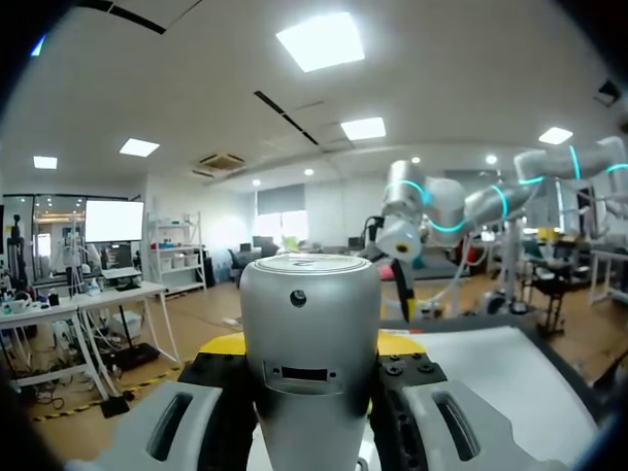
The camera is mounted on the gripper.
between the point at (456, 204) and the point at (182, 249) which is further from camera The point at (182, 249) sits farther back.
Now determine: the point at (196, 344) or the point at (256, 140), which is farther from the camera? The point at (256, 140) lies farther out.
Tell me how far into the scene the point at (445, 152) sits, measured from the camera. It's 3.50 metres away.
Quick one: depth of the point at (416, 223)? About 0.41 metres from the camera.
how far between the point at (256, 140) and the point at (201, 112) Approximately 1.16 metres.
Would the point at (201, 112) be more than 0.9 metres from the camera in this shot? yes
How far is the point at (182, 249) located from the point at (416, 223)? It comes to 4.84 metres.
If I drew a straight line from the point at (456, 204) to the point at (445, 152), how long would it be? About 4.13 metres apart.
